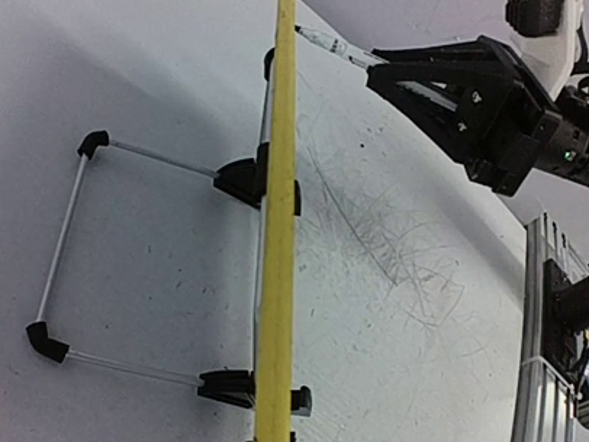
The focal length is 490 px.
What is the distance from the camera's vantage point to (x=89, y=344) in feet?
0.82

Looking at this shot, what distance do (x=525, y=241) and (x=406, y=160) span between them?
261mm

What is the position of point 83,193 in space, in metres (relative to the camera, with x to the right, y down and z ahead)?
(-0.136, -0.017, 0.298)

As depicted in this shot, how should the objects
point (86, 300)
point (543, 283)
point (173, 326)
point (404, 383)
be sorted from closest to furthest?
point (86, 300) < point (173, 326) < point (404, 383) < point (543, 283)

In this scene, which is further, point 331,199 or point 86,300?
point 331,199

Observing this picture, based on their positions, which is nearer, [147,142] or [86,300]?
[86,300]

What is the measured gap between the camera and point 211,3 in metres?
0.51

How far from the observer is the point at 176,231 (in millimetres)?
328

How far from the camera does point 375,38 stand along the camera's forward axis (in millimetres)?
673

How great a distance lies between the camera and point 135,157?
0.34 metres

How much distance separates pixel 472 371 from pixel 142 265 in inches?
12.77

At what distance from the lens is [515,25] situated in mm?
254

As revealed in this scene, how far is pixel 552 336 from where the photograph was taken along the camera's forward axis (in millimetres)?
538

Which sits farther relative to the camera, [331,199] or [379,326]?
[331,199]

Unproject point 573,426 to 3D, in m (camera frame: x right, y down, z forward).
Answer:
(0.325, 0.238, 0.478)

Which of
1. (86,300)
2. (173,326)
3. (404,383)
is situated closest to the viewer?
(86,300)

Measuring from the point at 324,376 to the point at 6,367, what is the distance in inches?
8.25

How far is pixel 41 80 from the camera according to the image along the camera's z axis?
1.050 ft

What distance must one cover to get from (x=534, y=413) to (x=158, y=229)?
0.41 meters

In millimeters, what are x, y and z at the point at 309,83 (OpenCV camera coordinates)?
(18, -154, 538)

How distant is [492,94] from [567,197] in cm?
51.9

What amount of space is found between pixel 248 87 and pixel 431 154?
281mm

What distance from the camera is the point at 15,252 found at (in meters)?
0.25
